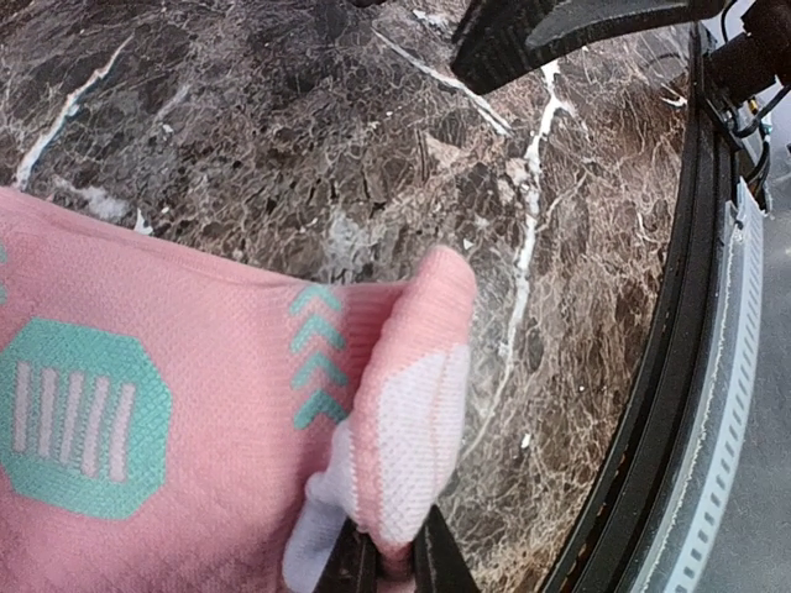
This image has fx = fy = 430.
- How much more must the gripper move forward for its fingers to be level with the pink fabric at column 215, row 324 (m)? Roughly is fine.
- The pink fabric at column 215, row 324 is 0.02 metres ahead.
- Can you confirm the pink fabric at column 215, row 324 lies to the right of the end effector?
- no
